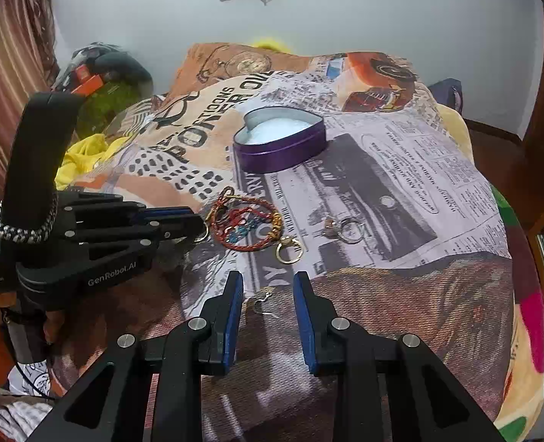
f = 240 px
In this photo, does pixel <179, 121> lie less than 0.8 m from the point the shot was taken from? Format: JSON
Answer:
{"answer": true}
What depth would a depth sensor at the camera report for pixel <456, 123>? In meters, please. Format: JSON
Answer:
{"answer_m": 0.348}
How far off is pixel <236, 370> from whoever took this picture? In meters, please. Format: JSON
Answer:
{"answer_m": 0.110}
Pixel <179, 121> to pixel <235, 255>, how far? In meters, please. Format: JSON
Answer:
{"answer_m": 0.275}
